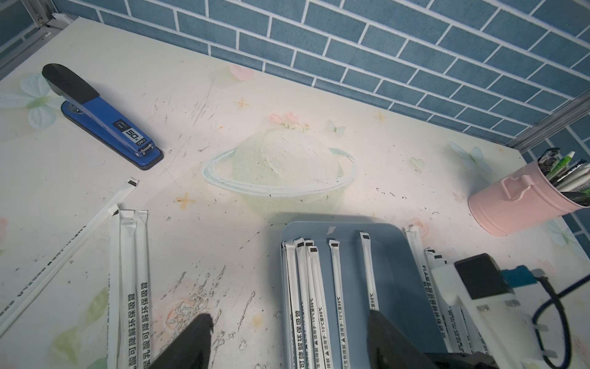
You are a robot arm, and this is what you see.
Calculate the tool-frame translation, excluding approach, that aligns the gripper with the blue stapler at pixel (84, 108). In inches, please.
To center the blue stapler at pixel (84, 108) on the tool axis, the gripper moves 9.9 inches left and 2.6 inches up.
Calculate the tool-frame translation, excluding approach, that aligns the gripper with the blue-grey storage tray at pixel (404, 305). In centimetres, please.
The gripper should go 15.7 centimetres right and 15.9 centimetres down.
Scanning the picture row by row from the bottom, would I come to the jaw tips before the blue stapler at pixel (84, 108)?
Yes.
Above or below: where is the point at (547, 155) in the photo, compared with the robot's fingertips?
In the photo, the point at (547, 155) is above the robot's fingertips.
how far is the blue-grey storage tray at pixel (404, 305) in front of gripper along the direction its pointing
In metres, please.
0.124 metres more.
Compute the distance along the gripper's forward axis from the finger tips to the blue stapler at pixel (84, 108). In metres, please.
0.212 metres ahead.
